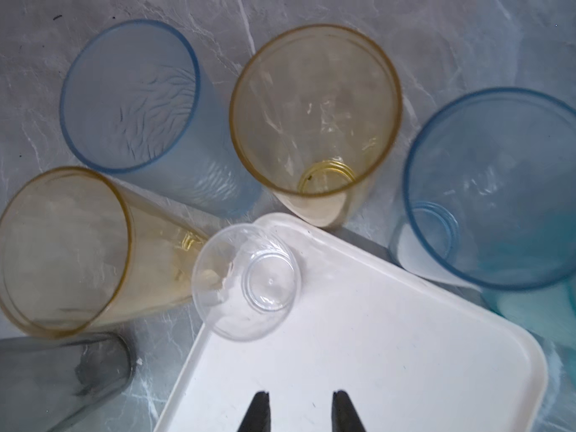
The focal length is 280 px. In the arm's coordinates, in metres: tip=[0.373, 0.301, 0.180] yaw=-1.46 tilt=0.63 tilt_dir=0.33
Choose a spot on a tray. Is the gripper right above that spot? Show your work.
Tray: at (439, 370)
Spot straight below the gripper: (331, 332)
Error right in the image: about 0.091 m
Error up in the image: about -0.027 m
Image right, in the arm's axes = (cos(yaw), sin(yaw)) = (cos(-1.46), sin(-1.46)) = (0.111, -0.994)
Image up, in the arm's axes = (-sin(yaw), cos(yaw)) = (0.994, 0.111)
Move = error right * image right + error up * image up = 0.091 * (0.111, -0.994) + (-0.027) * (0.994, 0.111) = (-0.017, -0.093) m
Goal = tip + move = (0.373, 0.301) + (-0.017, -0.093) = (0.356, 0.208) m
Distance to move = sqrt((-0.017)^2 + (-0.093)^2) = 0.095 m
Lined up (within 0.02 m)? 0.095 >= 0.02, so no
